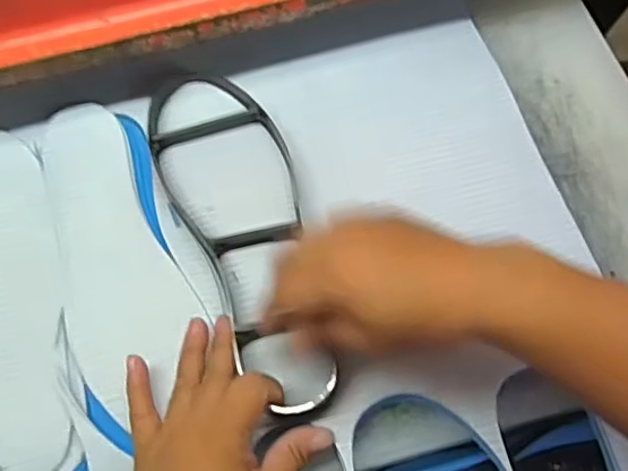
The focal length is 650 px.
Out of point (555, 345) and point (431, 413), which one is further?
point (431, 413)

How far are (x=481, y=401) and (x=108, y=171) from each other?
310mm

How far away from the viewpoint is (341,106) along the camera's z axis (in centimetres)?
54.0

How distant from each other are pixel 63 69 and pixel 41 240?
123mm

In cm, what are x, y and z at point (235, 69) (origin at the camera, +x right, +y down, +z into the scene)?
(-6.4, -13.6, 53.5)

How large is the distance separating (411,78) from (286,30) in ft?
0.358

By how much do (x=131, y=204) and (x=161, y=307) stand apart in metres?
0.083

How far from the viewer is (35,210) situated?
477mm

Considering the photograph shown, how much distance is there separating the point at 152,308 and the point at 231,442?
0.127m

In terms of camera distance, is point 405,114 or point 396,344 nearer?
point 396,344

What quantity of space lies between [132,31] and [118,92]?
2.55 inches

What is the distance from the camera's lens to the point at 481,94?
1.676 feet

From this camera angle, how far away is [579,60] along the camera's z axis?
0.537 meters

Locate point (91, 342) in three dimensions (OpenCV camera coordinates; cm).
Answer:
(-15.1, 7.3, 44.2)

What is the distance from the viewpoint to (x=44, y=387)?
1.397 feet

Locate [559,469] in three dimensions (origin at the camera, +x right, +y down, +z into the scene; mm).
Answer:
(166, 158, 442)

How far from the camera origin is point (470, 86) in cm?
51.5

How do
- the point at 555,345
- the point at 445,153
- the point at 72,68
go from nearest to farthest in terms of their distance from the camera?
the point at 555,345 < the point at 72,68 < the point at 445,153

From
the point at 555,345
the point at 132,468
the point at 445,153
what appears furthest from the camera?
the point at 445,153

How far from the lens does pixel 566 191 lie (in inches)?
19.32

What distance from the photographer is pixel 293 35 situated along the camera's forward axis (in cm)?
53.6

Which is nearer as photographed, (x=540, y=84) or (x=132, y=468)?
(x=132, y=468)

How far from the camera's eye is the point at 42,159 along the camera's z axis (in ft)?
1.610
